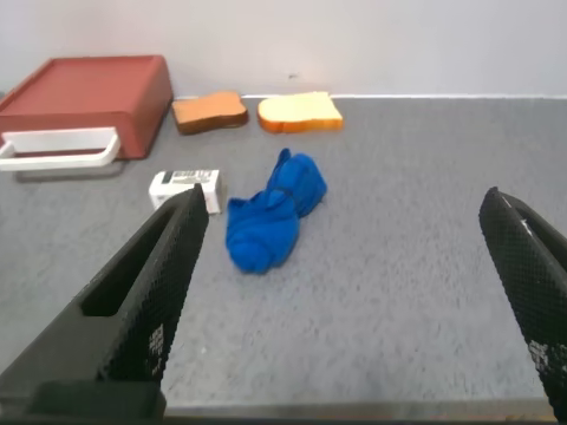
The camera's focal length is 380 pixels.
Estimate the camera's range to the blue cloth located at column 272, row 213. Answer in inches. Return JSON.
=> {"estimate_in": 15.9}
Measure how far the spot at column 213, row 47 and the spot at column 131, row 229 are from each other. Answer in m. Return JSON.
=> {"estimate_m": 0.374}
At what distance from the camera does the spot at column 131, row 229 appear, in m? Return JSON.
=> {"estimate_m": 0.471}
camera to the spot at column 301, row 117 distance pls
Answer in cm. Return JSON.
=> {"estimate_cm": 62.2}
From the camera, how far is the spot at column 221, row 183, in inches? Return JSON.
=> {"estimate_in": 19.4}
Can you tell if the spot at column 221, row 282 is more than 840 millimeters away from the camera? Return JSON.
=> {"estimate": false}
